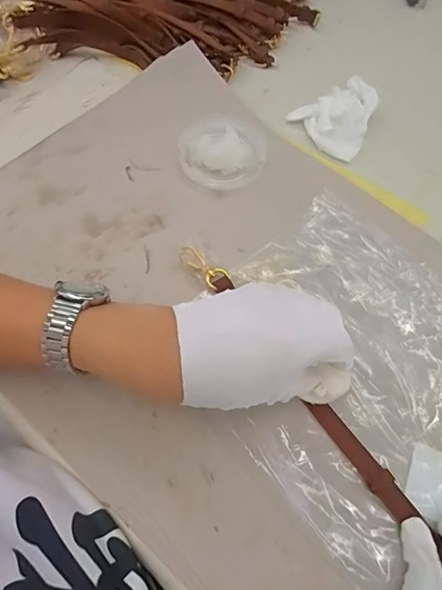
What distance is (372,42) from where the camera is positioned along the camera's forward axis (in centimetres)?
60.1

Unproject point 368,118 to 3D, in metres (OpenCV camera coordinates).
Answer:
(0.176, -0.210, 0.502)

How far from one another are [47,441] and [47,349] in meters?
0.087

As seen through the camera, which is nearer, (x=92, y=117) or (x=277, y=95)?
(x=92, y=117)

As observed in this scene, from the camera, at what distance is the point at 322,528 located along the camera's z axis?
12.44 inches

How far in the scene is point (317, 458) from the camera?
34.1 centimetres

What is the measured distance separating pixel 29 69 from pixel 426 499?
2.197 ft

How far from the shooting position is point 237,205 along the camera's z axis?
1.518 feet

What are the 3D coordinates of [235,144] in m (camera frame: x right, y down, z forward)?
(0.017, -0.175, 0.491)

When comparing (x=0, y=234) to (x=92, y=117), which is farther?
(x=92, y=117)

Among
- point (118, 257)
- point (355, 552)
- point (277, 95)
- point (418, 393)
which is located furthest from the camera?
point (277, 95)

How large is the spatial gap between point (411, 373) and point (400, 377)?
12 mm

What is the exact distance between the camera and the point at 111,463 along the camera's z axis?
33.4 cm

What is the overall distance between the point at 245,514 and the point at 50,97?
53.6 centimetres

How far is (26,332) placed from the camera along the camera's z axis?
342 mm

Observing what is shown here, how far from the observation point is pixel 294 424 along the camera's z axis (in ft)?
1.144

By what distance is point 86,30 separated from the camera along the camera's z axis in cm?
57.9

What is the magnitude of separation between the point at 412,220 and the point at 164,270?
0.265 meters

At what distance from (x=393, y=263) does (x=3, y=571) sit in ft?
1.271

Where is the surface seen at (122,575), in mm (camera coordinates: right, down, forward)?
(-64, 183, 283)

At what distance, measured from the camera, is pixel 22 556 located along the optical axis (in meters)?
0.242

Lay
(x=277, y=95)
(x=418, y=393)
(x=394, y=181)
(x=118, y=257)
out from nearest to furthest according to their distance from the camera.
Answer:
(x=418, y=393) < (x=118, y=257) < (x=394, y=181) < (x=277, y=95)
